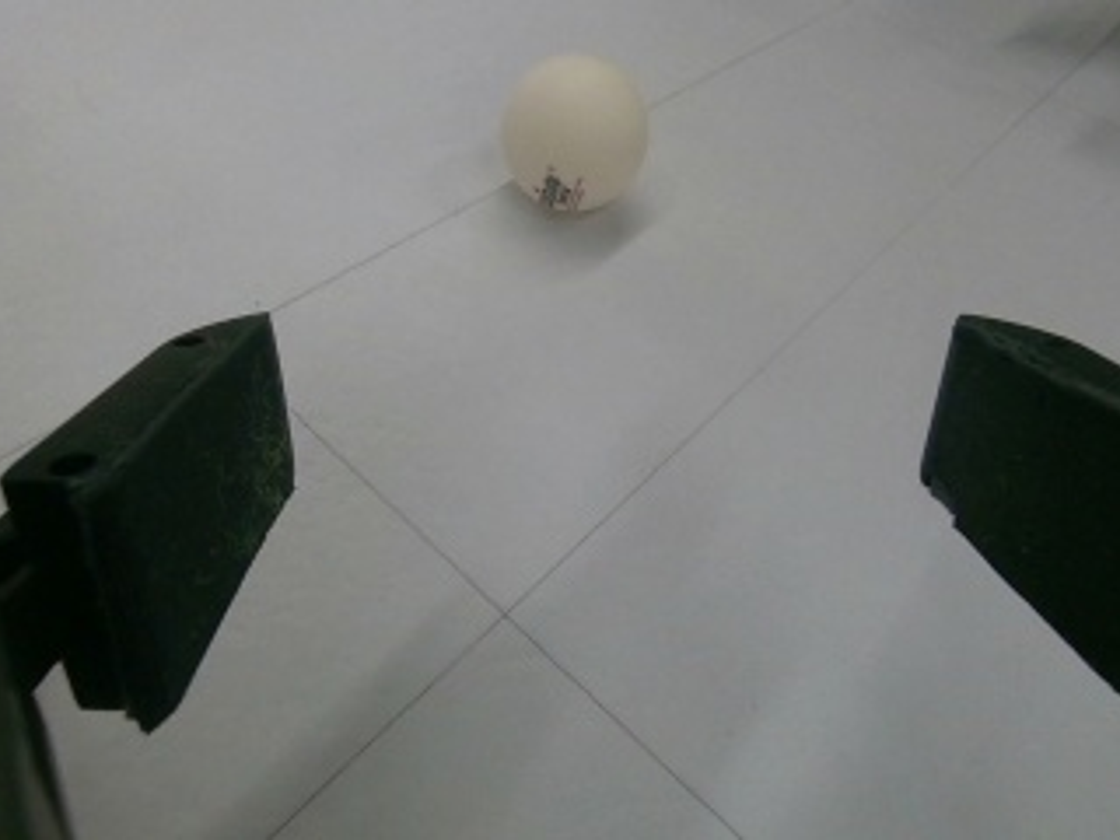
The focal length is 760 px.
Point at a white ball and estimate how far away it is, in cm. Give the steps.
Location: (579, 110)
Edges: (574, 57), (574, 211)
Span in pixels = 211 - 57 = 154 px
Actual span ≈ 3.8 cm
Distance from the camera = focal length * actual span / span in pixels = 760 * 3.8 / 154 = 18.8 cm
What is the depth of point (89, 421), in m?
0.07
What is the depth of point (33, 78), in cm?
21.9
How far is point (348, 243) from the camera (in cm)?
19.2
